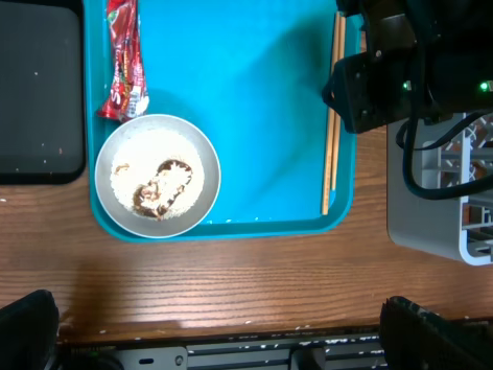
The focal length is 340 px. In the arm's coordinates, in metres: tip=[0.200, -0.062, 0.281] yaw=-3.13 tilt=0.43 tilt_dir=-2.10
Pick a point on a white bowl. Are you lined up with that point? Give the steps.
White bowl: at (148, 228)
Going straight down, the gripper lands at: (160, 199)
Offset right in the picture ≈ -0.012 m
Offset up in the picture ≈ -0.030 m
Picture right, in the arm's axes = (cos(yaw), sin(yaw)) = (cos(-3.13), sin(-3.13)) = (-1.000, -0.012)
Picture up, in the arm's axes = (-sin(yaw), cos(yaw)) = (0.012, -1.000)
Move = offset right × picture right + offset up × picture up = -0.012 × (-1.000, -0.012) + (-0.030) × (0.012, -1.000) = (0.012, 0.030) m
Goal = tip + move = (0.200, -0.062) + (0.012, 0.030) = (0.212, -0.032) m
Distance to move = √(0.012² + 0.030²) = 0.032 m
Lined up (within 0.02 m)? 0.032 ≥ 0.02, so no
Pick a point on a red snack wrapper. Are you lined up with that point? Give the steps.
Red snack wrapper: at (125, 106)
Going straight down, the gripper lands at: (160, 199)
Offset right in the picture ≈ -0.033 m
Offset up in the picture ≈ 0.093 m
Picture right, in the arm's axes = (cos(yaw), sin(yaw)) = (cos(-3.13), sin(-3.13)) = (-1.000, -0.012)
Picture up, in the arm's axes = (-sin(yaw), cos(yaw)) = (0.012, -1.000)
Move = offset right × picture right + offset up × picture up = -0.033 × (-1.000, -0.012) + 0.093 × (0.012, -1.000) = (0.034, -0.093) m
Goal = tip + move = (0.200, -0.062) + (0.034, -0.093) = (0.234, -0.155) m
Distance to move = √(0.034² + (-0.093)²) = 0.099 m
Lined up (within 0.02 m)? 0.099 ≥ 0.02, so no
